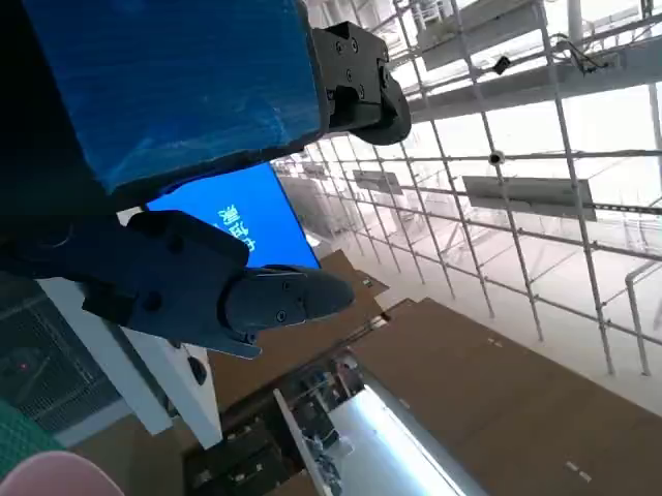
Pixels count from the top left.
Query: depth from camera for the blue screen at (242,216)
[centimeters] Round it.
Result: Close to 109 centimeters.
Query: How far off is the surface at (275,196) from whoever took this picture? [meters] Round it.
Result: 1.13 meters, roughly.
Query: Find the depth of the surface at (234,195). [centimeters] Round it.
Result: 107 centimeters from the camera.
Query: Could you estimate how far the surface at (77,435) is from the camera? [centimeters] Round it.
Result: It's roughly 113 centimeters from the lens.
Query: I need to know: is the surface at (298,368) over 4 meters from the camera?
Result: No
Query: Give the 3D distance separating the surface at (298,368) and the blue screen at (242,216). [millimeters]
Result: roughly 2252 millimeters
